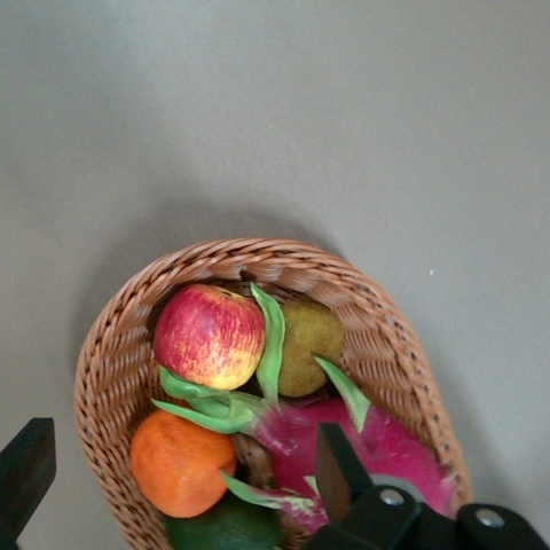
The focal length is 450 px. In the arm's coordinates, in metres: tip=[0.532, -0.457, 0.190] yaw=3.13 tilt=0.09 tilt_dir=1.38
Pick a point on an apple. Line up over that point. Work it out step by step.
Apple: at (209, 329)
Spot straight below the gripper: (200, 352)
Gap right in the picture ~ 0.006 m
Gap up in the picture ~ 0.013 m
Picture right, in the arm's axes = (cos(yaw), sin(yaw)) = (cos(3.13), sin(3.13)) = (-1.000, 0.012)
Picture up, in the arm's axes = (-sin(yaw), cos(yaw)) = (-0.012, -1.000)
Move = gap right * picture right + gap up * picture up = 0.006 * (-1.000, 0.012) + 0.013 * (-0.012, -1.000) = (-0.006, -0.013) m
Goal = tip + move = (0.532, -0.457) + (-0.006, -0.013) = (0.526, -0.470) m
Distance to move = sqrt((-0.006)**2 + (-0.013)**2) = 0.014 m
Lined up to begin with (within 0.02 m)? 0.014 < 0.02, so yes
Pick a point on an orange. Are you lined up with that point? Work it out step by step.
Orange: at (179, 457)
Spot straight below the gripper: (200, 352)
Gap right in the picture ~ -0.016 m
Gap up in the picture ~ -0.078 m
Picture right, in the arm's axes = (cos(yaw), sin(yaw)) = (cos(3.13), sin(3.13)) = (-1.000, 0.012)
Picture up, in the arm's axes = (-sin(yaw), cos(yaw)) = (-0.012, -1.000)
Move = gap right * picture right + gap up * picture up = -0.016 * (-1.000, 0.012) + (-0.078) * (-0.012, -1.000) = (0.017, 0.078) m
Goal = tip + move = (0.532, -0.457) + (0.017, 0.078) = (0.549, -0.379) m
Distance to move = sqrt(0.017**2 + 0.078**2) = 0.080 m
Lined up (within 0.02 m)? 0.080 >= 0.02, so no
